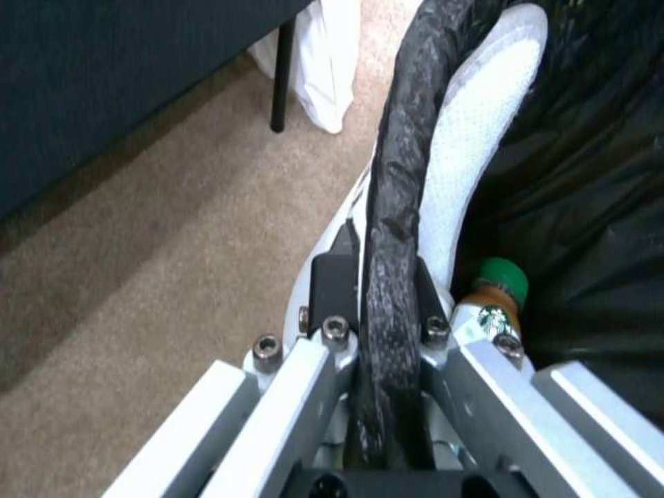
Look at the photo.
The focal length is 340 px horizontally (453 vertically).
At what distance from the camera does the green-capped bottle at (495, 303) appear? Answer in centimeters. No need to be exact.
Roughly 25 centimeters
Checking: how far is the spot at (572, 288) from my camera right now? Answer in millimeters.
Roughly 244 millimeters
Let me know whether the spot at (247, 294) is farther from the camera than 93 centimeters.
No
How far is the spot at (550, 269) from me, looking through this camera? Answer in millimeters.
Roughly 252 millimeters
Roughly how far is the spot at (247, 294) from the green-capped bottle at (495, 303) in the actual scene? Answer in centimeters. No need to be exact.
Roughly 34 centimeters
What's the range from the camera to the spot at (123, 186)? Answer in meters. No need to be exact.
Roughly 0.50 meters
